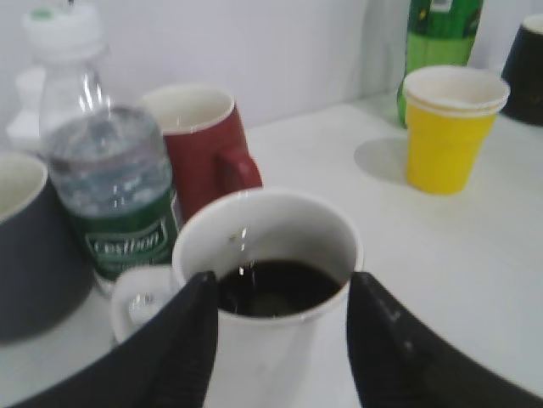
Which one is more in the foreground, the surface at (415, 40) or the surface at (365, 251)?
A. the surface at (365, 251) B. the surface at (415, 40)
Answer: A
Check which of the surface at (128, 344) and the surface at (286, 117) is farther from the camera.
A. the surface at (128, 344) B. the surface at (286, 117)
Answer: B
How far from the camera would you say the surface at (20, 338) is?
A. 3.2 inches B. 9.4 inches C. 5.5 inches
Answer: B
